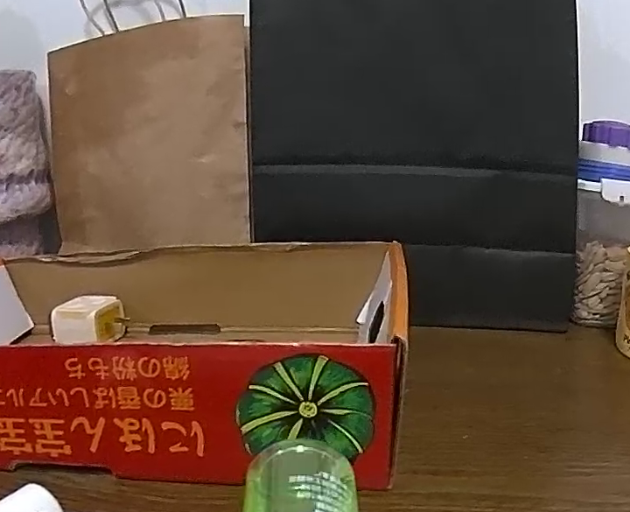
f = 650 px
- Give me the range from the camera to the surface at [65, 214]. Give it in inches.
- Approximately 24.1 inches.
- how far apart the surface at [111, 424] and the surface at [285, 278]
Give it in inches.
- Approximately 9.0 inches.
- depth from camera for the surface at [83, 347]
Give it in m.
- Approximately 0.269 metres.
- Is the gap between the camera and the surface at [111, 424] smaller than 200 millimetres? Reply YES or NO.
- NO.
